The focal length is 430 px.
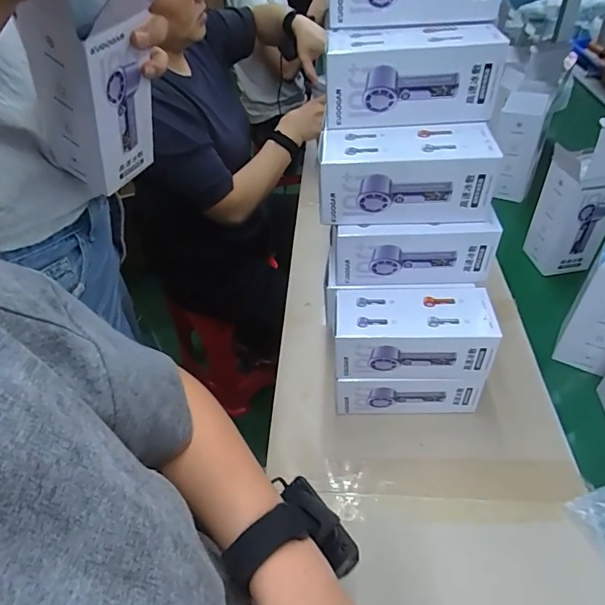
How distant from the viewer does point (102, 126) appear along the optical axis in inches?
14.93

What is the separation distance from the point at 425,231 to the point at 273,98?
135.3cm

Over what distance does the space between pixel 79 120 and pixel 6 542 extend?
1.141 feet

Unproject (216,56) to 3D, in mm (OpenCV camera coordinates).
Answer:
(-195, -558, 984)

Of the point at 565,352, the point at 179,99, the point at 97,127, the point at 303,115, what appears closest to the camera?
the point at 97,127

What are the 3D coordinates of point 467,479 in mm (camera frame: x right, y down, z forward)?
(177, 190, 466)

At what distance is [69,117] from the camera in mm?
380

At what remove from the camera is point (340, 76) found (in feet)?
1.364

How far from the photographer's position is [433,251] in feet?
1.459

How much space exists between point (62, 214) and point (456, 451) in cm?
49.5

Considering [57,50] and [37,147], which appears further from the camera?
[37,147]

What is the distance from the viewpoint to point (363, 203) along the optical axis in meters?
0.430

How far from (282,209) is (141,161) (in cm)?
63.9

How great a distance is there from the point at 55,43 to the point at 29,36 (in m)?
0.032

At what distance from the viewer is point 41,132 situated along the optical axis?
41.5 cm

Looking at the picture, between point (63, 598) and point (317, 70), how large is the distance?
971 mm

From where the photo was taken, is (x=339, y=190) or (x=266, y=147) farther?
(x=266, y=147)

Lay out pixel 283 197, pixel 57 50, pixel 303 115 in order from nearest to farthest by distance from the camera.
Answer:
pixel 57 50
pixel 303 115
pixel 283 197

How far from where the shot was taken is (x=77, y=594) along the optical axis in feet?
0.471

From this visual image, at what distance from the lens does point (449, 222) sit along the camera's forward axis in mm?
437

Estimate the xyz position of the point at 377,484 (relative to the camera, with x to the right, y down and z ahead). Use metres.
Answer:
(0.081, 0.198, 0.473)

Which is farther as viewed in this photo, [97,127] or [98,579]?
[97,127]

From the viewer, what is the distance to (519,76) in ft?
2.467
